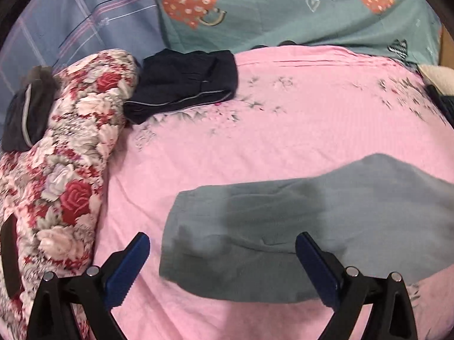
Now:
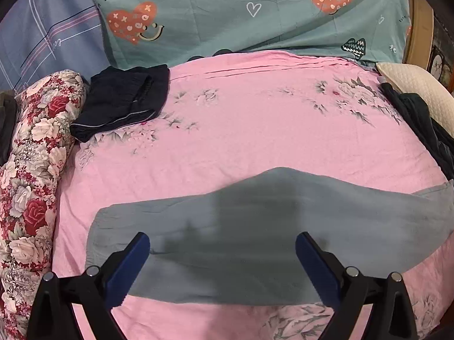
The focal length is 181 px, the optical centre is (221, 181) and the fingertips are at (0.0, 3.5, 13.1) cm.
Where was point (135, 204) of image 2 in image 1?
[232, 186]
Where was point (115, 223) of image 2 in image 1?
[209, 209]
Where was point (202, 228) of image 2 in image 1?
[314, 212]
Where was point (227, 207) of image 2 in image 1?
[341, 190]
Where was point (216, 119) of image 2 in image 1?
[301, 105]
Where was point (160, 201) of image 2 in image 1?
[264, 184]
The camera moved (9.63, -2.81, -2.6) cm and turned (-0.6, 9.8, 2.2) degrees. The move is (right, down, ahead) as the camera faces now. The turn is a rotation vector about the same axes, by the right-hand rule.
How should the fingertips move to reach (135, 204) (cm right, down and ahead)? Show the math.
In image 1: (232, 186)
Lens distortion: too large to triangulate
Depth by eye ≈ 23.3 cm
Right of the camera ≈ -11.9 cm
Down from the camera ≈ 3.1 cm
From the fingertips = (right, down, depth) − fingertips = (-11.9, 3.1, 23.3) − (0.0, 3.5, 13.1) = (-11.9, -0.4, 10.2) cm
Would closing now pinch that exact spot? no
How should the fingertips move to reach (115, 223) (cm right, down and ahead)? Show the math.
In image 1: (209, 209)
Lens distortion: too large to triangulate
Depth by eye ≈ 20.6 cm
Right of the camera ≈ -14.0 cm
Down from the camera ≈ 5.6 cm
From the fingertips = (right, down, depth) − fingertips = (-14.0, 5.6, 20.6) − (0.0, 3.5, 13.1) = (-14.0, 2.1, 7.5) cm
Would closing now pinch that exact spot? no
